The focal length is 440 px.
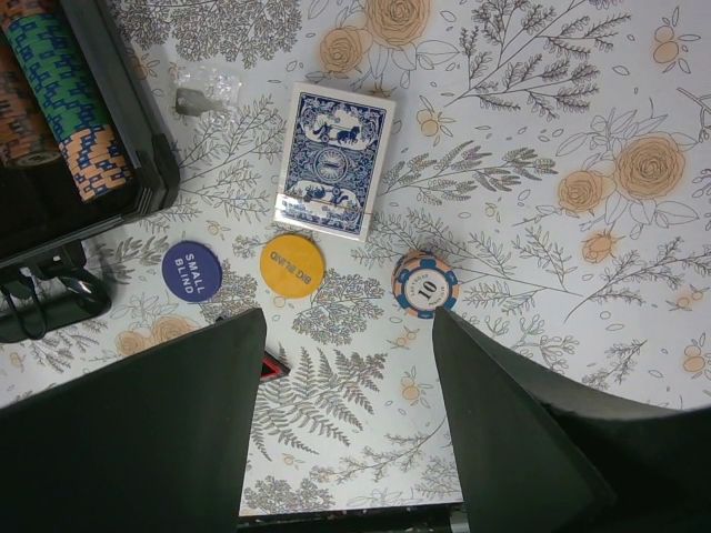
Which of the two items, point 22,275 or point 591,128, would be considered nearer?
point 591,128

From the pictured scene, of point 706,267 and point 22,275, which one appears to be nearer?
point 706,267

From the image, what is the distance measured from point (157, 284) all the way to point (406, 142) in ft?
0.721

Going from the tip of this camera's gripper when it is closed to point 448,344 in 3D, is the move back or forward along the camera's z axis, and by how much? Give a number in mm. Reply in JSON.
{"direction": "back", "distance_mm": 23}

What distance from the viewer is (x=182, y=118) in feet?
0.993

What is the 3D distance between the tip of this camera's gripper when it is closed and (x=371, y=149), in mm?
153

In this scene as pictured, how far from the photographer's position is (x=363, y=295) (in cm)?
31.8

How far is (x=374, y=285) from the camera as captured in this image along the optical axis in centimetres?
31.4

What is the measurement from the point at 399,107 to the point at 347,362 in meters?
0.188

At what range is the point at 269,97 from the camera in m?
0.290

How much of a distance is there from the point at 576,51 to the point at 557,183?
0.254ft

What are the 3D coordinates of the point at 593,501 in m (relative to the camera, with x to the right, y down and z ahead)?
(0.032, 0.031, 0.057)

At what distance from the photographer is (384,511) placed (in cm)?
37.2

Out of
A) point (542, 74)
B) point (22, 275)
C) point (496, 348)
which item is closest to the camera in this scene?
point (496, 348)

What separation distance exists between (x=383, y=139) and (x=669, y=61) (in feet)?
0.559

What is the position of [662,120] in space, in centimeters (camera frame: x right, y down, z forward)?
(18.5, -8.9, 25.8)

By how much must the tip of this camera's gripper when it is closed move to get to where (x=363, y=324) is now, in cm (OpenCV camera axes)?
(1.0, 2.5, 17.4)

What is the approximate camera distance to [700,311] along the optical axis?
0.933ft

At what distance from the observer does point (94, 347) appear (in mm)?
368

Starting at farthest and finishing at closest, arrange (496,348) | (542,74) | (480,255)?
1. (480,255)
2. (542,74)
3. (496,348)

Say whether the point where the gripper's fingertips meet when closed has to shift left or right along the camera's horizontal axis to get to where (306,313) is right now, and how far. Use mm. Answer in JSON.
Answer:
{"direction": "left", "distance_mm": 34}

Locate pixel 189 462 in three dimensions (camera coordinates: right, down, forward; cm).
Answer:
(-3.1, 3.6, 8.1)

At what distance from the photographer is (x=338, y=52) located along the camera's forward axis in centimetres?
27.6

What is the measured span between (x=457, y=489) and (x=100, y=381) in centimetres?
34.5

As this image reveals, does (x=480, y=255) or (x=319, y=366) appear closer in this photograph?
(x=480, y=255)

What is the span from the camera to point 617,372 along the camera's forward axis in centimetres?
30.4

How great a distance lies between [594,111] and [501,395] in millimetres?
246
